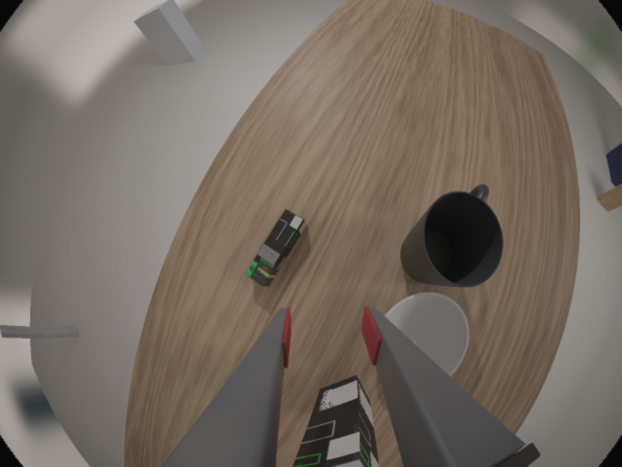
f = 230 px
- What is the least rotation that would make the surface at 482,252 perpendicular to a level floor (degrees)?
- 2 degrees
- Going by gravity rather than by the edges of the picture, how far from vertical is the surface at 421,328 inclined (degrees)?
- 90 degrees
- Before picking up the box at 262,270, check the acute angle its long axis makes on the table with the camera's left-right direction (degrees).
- 58 degrees
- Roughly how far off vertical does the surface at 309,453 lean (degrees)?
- 0 degrees
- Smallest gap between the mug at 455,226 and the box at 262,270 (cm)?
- 10.8cm
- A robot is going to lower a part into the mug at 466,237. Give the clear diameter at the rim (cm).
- 7.0cm
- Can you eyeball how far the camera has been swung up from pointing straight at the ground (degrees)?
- 16 degrees
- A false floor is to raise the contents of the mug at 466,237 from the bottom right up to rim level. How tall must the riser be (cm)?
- 9.5cm
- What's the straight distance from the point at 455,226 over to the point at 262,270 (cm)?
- 20.7cm
